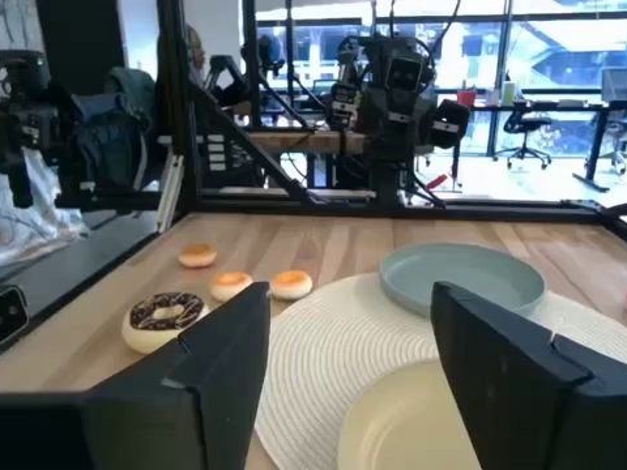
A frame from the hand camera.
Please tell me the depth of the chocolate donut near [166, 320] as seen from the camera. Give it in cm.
Looks like 39.8 cm.

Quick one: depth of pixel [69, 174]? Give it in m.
I'd say 0.820 m.

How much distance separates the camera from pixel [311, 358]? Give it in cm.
The depth is 38.4 cm.

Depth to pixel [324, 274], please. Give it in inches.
Somewhere near 21.6 in.

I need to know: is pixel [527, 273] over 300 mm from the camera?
Yep.

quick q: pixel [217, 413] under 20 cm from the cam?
Yep.

